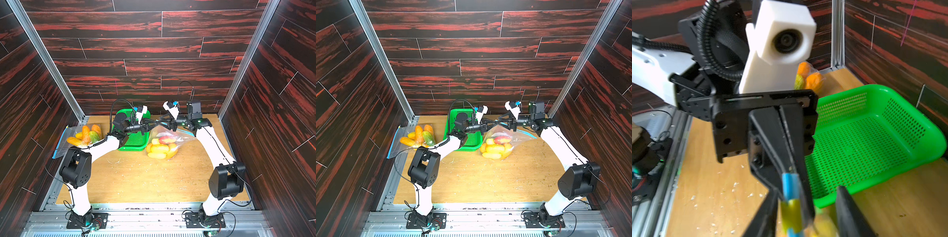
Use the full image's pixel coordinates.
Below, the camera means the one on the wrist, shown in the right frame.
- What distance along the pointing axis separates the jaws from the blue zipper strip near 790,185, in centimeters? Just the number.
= 0.7
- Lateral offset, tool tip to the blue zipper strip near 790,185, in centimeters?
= 0.8 left
